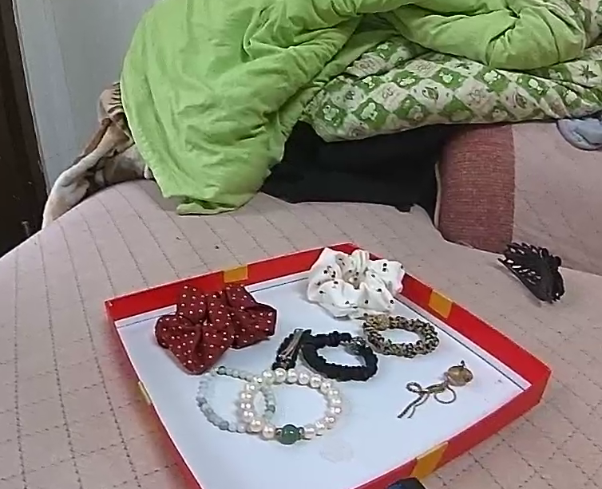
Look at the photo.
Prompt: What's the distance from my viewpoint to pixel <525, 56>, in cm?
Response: 61.0cm

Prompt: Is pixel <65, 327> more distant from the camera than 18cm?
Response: Yep

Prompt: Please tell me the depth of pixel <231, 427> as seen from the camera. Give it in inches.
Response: 11.6in

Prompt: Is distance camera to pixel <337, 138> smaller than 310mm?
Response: Nope

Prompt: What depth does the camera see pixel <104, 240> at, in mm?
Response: 583mm

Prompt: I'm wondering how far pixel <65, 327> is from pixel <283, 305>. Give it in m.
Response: 0.204m

